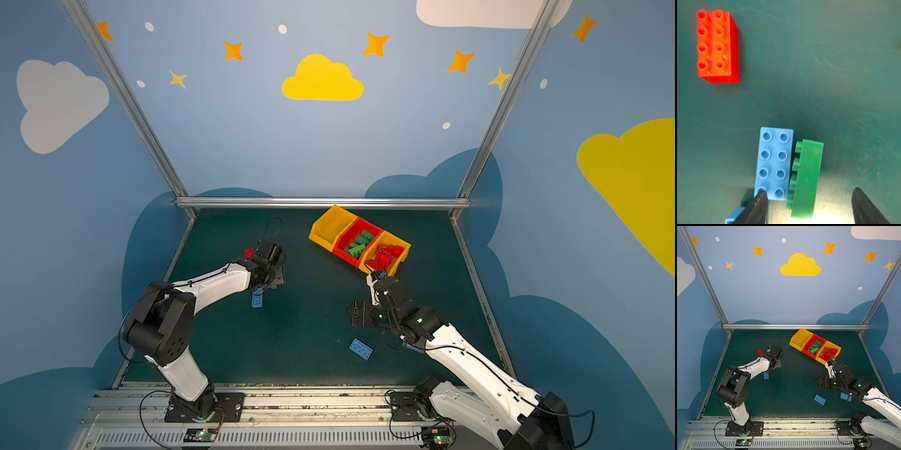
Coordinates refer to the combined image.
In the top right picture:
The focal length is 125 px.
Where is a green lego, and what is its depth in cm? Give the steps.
Position in the image: (806, 178)
Endpoints: (791, 177), (818, 181)
Apparent size = √((818 - 791)² + (181 - 177)²) = 27 px
Actual size ≈ 2.5 cm
Distance = focal length × actual size / apparent size = 125 × 2.5 / 27 = 11.6 cm
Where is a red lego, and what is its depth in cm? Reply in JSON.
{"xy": [717, 46], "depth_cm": 12.5}
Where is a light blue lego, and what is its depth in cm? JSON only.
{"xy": [773, 163], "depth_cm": 12.2}
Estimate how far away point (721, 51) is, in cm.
12.3
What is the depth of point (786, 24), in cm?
15.5
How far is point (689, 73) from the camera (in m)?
0.144
